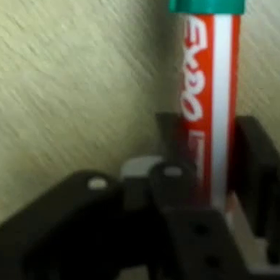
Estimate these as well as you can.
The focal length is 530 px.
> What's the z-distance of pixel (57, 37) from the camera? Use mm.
254 mm
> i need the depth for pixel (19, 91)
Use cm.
26.2 cm
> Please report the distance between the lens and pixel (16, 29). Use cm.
25.5 cm
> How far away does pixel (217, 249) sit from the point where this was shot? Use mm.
95 mm
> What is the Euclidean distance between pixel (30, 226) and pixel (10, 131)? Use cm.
17.1 cm
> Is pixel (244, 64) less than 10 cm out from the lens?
no
